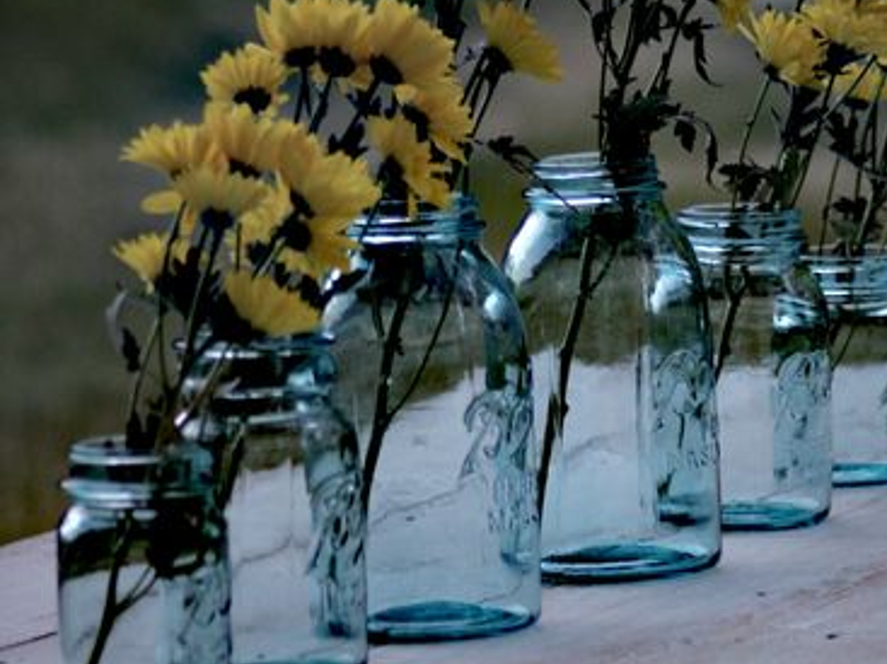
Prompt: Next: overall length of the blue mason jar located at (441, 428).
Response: 0.22 meters

